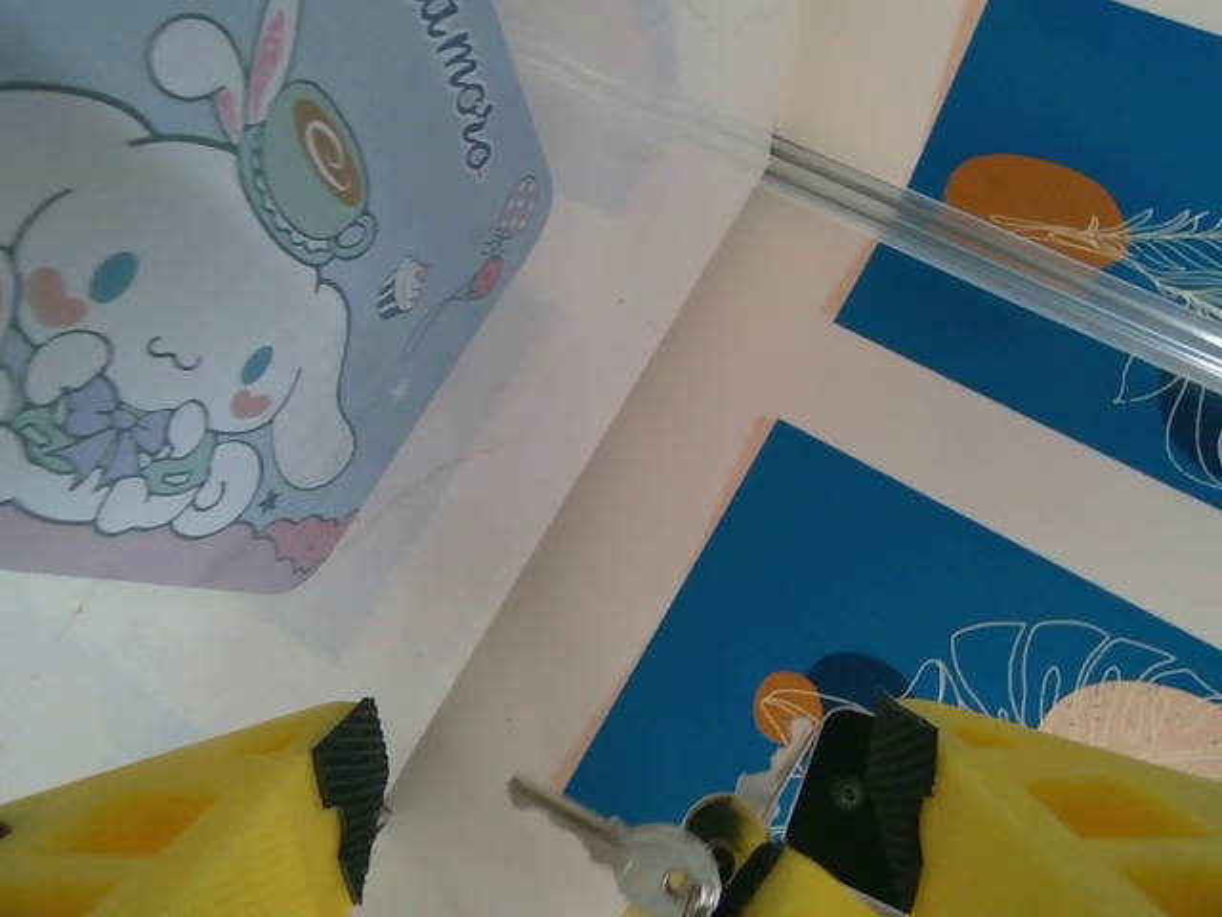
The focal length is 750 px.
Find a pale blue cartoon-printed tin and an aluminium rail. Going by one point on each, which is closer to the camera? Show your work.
Pale blue cartoon-printed tin: at (191, 287), depth ~ 11.6 cm
Aluminium rail: at (993, 249), depth ~ 71.1 cm
Depths: 11.6 < 71.1
Closer to the camera: pale blue cartoon-printed tin
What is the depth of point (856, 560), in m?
0.68
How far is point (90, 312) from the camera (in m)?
0.10
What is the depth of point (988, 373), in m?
0.71
